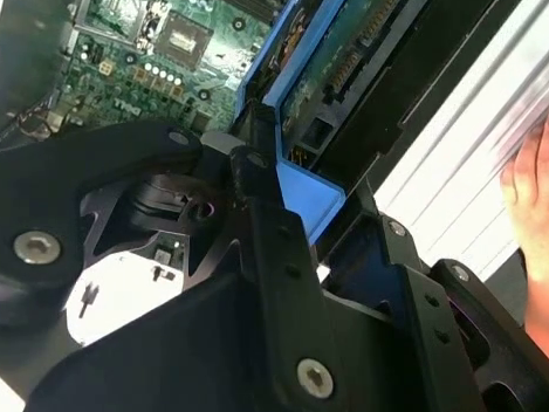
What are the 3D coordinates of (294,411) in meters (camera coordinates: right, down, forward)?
(0.002, 0.025, 0.059)

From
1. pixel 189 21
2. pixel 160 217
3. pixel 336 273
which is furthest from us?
pixel 189 21

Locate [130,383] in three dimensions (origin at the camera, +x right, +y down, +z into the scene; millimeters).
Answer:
(-19, 23, 61)

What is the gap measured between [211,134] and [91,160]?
0.141ft

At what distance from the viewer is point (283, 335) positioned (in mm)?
68

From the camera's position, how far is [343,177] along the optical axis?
13.0 cm

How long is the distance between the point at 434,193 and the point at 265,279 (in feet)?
1.586

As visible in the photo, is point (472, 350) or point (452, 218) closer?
point (472, 350)

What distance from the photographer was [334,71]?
120 millimetres

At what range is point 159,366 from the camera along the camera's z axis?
65 millimetres

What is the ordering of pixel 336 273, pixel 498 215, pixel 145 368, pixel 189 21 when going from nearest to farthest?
pixel 145 368
pixel 336 273
pixel 189 21
pixel 498 215

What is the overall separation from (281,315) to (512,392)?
5.8 centimetres

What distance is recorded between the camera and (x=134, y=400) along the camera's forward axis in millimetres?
59

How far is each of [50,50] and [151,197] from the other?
13.81 inches

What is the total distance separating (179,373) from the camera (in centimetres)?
6.5

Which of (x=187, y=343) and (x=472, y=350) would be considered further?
(x=472, y=350)

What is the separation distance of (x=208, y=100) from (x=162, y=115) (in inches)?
1.94

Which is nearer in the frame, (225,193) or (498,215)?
(225,193)

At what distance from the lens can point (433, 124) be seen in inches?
18.75

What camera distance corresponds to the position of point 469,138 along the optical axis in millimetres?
485

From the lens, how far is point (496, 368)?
102 millimetres

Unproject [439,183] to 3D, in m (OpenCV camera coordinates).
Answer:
(0.183, -0.026, 0.515)

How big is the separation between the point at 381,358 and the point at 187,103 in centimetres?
39.2
